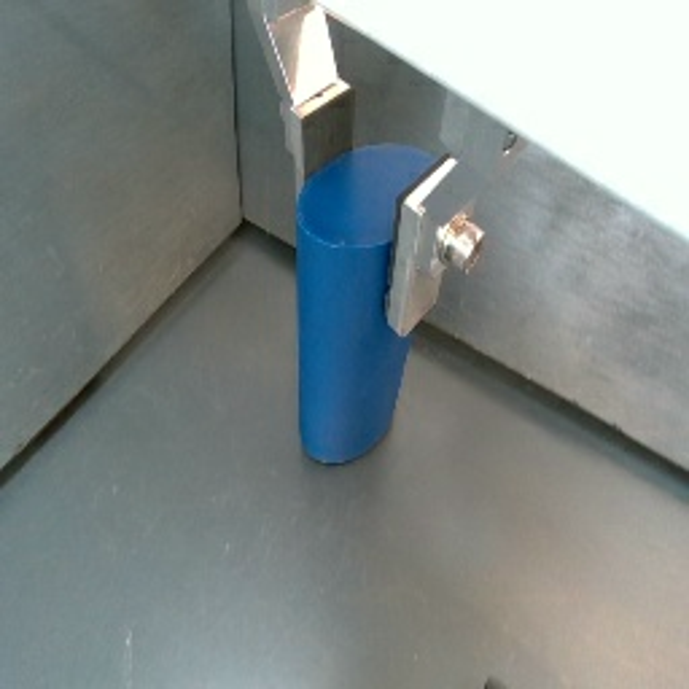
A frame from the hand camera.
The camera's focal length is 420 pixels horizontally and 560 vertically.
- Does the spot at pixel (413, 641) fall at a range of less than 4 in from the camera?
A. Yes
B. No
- B
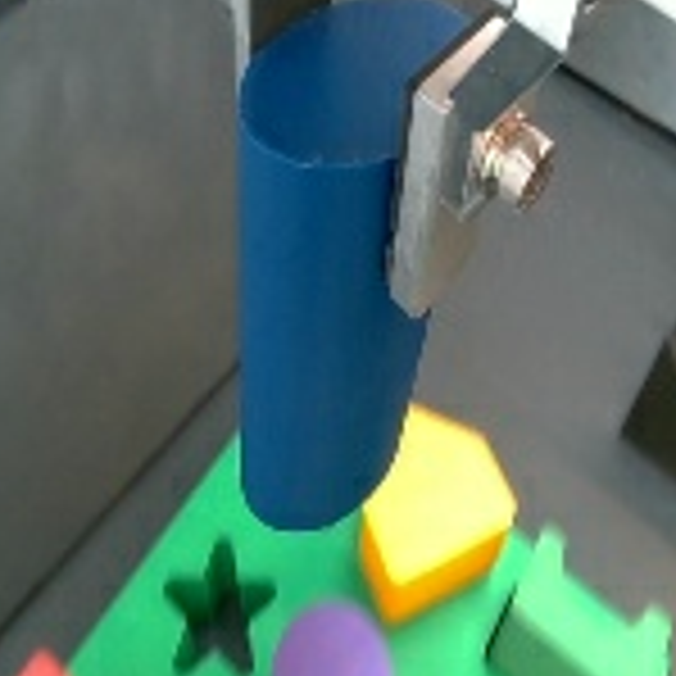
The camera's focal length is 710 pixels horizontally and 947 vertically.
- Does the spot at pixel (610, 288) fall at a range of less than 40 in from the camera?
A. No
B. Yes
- B
